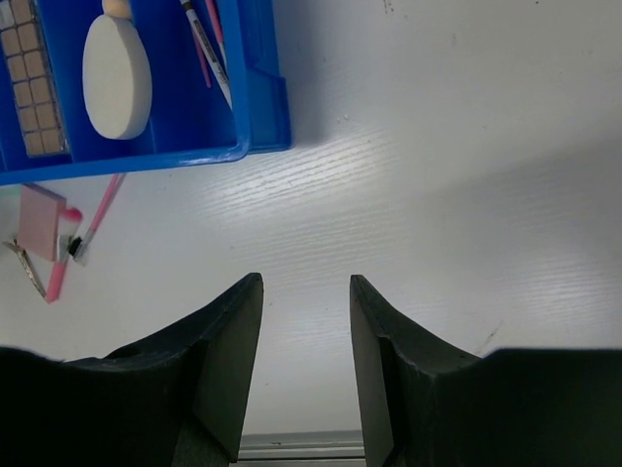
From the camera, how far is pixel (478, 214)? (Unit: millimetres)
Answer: Approximately 281 millimetres.
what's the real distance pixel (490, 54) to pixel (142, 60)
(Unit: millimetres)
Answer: Approximately 236 millimetres.
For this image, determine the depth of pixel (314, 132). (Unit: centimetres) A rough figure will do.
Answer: Approximately 31 centimetres.
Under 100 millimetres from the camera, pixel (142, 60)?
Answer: No.
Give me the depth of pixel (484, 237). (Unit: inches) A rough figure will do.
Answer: Approximately 11 inches.
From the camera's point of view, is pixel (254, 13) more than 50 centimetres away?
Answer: No.
